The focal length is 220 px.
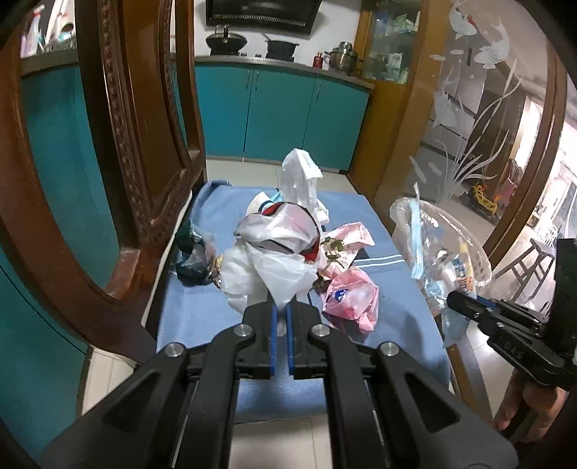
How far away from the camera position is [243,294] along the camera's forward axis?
0.366 ft

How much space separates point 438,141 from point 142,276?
1.146 metres

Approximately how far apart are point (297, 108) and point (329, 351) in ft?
5.204

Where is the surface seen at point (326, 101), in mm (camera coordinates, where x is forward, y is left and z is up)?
(1341, -331, 917)

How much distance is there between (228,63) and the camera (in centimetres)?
110.7

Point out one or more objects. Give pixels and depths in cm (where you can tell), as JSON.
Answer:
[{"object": "blue chair cushion", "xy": [202, 310], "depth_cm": 25.1}, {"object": "white plastic bag", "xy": [274, 253], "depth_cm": 11.6}, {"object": "dark bag", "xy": [195, 256], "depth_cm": 25.5}, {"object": "frosted glass door", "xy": [469, 119]}]

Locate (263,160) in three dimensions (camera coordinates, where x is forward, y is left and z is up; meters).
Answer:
(1.618, 0.120, 0.544)

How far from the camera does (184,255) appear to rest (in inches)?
10.51

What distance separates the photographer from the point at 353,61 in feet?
4.557

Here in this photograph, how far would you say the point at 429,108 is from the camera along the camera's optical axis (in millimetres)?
786

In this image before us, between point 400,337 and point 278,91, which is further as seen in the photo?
point 278,91

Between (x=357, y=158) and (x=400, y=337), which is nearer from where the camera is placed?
(x=400, y=337)

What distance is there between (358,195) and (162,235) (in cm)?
46.3

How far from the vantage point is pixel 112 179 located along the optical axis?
15.3 centimetres

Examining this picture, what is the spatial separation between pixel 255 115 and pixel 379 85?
93.0cm

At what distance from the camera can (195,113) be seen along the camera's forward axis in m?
0.350

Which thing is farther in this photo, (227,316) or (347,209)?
(347,209)

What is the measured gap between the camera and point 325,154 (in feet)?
5.301
